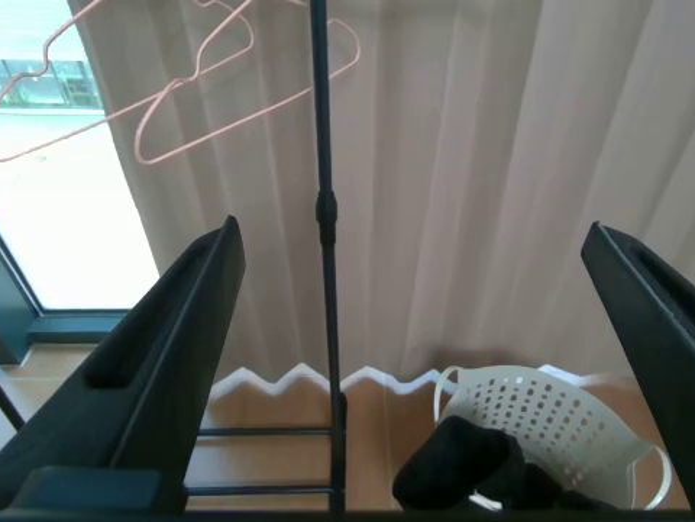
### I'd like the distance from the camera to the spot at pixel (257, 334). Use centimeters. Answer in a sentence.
In this image, the depth of the spot at pixel (257, 334) is roughly 126.6 centimeters.

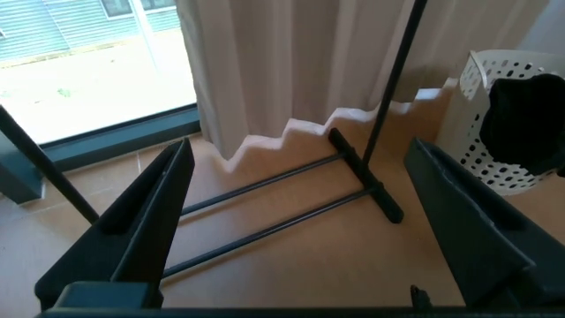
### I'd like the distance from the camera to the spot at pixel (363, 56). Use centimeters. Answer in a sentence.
In this image, the depth of the spot at pixel (363, 56) is roughly 96.5 centimeters.

